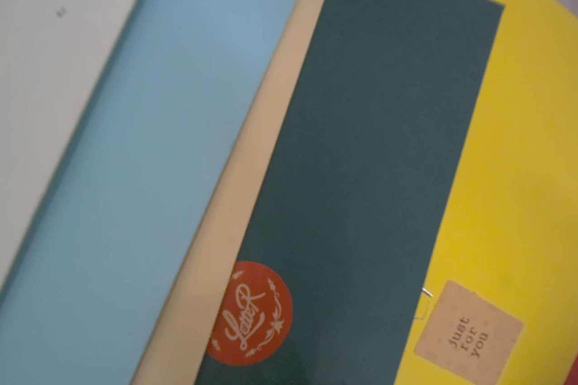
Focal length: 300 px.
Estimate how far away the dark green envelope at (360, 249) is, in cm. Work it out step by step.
True size ≈ 6.0 cm
Edges: (251, 218), (426, 268)
Size in the image = √((426 − 251)² + (268 − 218)²) = 182 px
Depth = focal length × true size ÷ size in the image = 300 × 6.0 ÷ 182 = 9.9 cm
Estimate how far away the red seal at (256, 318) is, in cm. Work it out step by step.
True size ≈ 2.1 cm
Edges: (220, 307), (289, 328)
Size in the image = √((289 − 220)² + (328 − 307)²) = 72 px
Depth = focal length × true size ÷ size in the image = 300 × 2.1 ÷ 72 = 8.8 cm
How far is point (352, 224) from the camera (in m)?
0.095
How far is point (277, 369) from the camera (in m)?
0.092
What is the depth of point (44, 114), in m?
0.072
